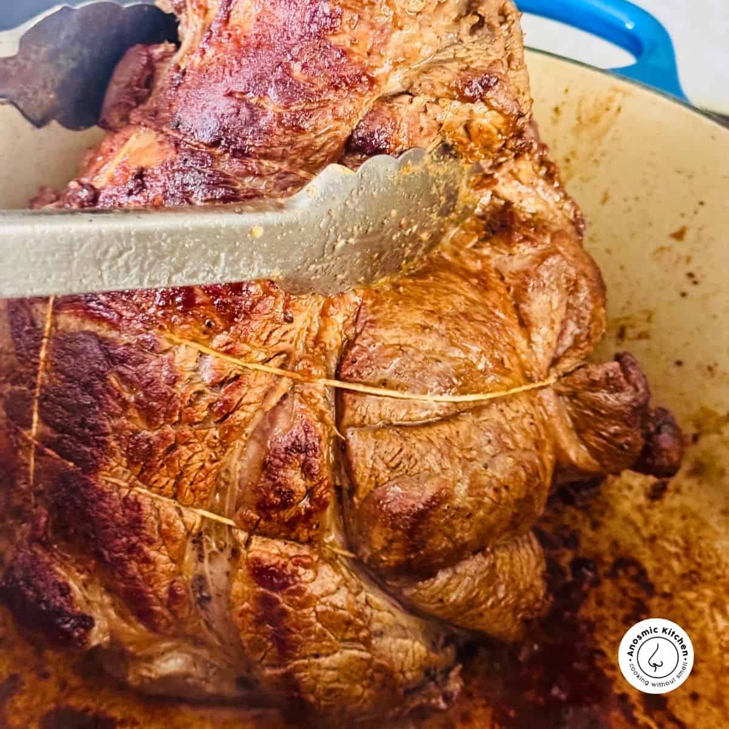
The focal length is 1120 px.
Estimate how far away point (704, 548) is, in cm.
42.1
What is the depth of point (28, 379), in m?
0.33
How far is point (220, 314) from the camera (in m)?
0.32
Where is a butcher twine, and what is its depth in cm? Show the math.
Pixel: (363, 387)
Edge pixels: (161, 335), (553, 384)
Size in pixels = √((553 − 161)² + (384 − 335)²) = 395 px
Actual size ≈ 11.5 cm
Depth = focal length × actual size / size in pixels = 1120 × 11.5 / 395 = 32.6 cm
